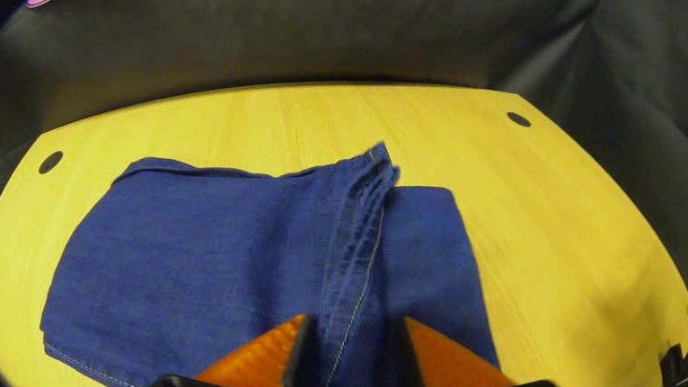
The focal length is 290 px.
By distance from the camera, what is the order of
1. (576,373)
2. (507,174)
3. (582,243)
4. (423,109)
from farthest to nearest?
1. (423,109)
2. (507,174)
3. (582,243)
4. (576,373)

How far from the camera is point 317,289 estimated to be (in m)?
0.17

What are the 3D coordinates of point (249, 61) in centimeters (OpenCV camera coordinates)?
(-15.3, -23.9, 39.6)

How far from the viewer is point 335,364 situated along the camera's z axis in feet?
0.44

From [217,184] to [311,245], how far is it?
109 millimetres

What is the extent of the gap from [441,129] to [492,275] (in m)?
0.25

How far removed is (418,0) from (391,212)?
0.40m

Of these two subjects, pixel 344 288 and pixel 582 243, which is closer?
pixel 344 288

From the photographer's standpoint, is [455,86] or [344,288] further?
[455,86]

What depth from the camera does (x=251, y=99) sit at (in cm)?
39.9

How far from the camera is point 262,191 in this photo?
0.23 meters

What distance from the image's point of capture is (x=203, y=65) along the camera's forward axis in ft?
1.24

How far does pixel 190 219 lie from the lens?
20.5cm

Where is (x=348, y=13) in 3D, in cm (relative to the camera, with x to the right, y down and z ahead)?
(0.0, -31.4, 36.1)

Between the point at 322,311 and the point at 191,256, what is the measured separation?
0.10 meters

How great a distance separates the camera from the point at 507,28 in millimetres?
410

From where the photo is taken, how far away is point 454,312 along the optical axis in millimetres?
167

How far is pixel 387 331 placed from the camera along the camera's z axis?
0.15m

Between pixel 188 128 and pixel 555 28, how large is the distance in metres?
0.76

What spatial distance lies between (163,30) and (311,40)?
9.31 inches

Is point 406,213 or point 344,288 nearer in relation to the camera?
point 344,288

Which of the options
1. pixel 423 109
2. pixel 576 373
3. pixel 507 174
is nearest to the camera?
pixel 576 373

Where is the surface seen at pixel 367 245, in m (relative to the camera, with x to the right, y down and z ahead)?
(0.016, 0.040, 0.192)
